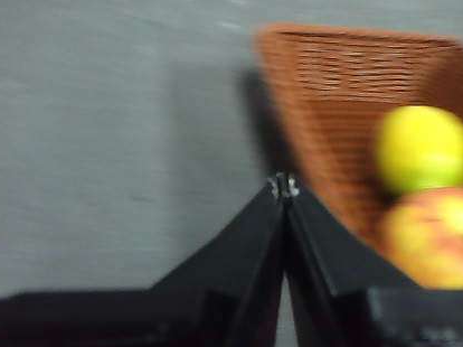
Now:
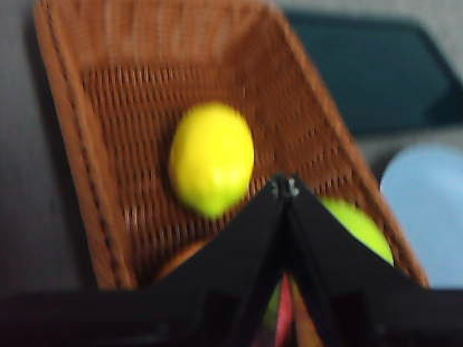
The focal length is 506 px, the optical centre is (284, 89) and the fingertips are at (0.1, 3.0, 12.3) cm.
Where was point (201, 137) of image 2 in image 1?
[404, 125]
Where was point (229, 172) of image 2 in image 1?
[439, 151]
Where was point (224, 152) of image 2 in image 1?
[431, 137]
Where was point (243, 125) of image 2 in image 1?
[447, 122]
